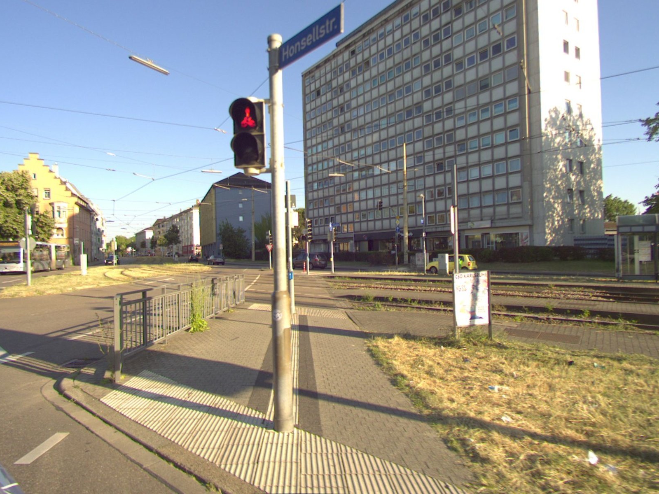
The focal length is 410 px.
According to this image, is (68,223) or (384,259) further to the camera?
(68,223)

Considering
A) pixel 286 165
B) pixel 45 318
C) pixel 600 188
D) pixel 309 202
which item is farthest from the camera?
pixel 309 202

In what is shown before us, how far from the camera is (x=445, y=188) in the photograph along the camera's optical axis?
47.4 meters

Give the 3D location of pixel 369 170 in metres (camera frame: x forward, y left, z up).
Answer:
(57.69, -5.54, 10.36)

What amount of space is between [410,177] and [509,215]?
13.6 metres

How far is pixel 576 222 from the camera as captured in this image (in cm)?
4330

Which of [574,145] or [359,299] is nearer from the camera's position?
[359,299]

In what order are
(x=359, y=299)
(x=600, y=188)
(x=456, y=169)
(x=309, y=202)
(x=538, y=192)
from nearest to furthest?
(x=456, y=169), (x=359, y=299), (x=538, y=192), (x=600, y=188), (x=309, y=202)

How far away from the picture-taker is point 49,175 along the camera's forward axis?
7337cm

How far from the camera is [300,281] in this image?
2254 centimetres

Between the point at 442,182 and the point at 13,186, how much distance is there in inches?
2544

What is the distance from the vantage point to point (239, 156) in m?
3.38

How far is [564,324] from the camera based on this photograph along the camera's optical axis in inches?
336

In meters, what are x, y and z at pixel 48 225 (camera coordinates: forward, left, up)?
(65.36, 46.66, 3.51)

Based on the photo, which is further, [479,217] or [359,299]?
[479,217]

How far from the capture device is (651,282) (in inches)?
726

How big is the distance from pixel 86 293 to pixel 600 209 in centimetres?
5029

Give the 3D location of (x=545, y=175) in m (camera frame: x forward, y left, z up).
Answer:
(39.79, -20.03, 6.47)

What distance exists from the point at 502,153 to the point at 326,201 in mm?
31436

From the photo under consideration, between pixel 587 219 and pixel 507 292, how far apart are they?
35.5 meters

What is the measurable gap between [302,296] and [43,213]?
67819 millimetres

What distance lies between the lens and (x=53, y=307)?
473 inches

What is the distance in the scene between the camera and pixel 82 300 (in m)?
13.8
